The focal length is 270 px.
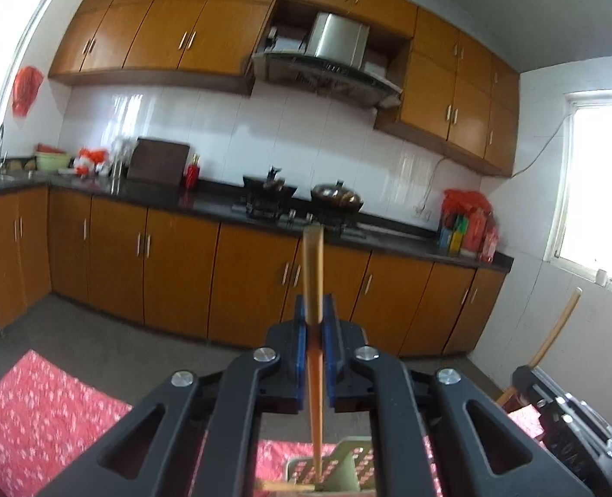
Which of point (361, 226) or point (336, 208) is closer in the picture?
point (336, 208)

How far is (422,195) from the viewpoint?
1.879 meters

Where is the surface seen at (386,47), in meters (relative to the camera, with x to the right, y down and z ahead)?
(0.560, -1.410, 1.418)

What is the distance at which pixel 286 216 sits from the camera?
53.93 inches

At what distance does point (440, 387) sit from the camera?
6.2 centimetres

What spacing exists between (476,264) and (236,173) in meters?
1.669

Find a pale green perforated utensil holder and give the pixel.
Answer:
(350, 466)

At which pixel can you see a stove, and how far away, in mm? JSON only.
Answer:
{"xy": [263, 210], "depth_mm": 1374}

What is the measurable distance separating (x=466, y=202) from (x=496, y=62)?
48.20 inches

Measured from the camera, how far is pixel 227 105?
1.529 m

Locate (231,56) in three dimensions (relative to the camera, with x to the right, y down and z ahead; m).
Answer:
(-0.415, -1.032, 1.125)

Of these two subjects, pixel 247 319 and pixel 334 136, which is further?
pixel 334 136

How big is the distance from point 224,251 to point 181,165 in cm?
76.4

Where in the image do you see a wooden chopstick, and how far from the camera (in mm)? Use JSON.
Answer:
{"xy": [313, 276], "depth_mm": 92}

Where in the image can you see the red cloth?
[42, 406]

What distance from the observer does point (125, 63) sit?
101.2cm

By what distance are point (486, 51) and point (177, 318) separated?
9.204 feet

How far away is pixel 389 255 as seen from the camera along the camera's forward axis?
1.343m

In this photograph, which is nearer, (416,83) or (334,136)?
(416,83)

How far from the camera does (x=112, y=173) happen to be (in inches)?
55.82

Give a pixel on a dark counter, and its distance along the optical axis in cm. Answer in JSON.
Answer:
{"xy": [211, 206], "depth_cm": 126.8}

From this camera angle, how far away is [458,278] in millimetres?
1457
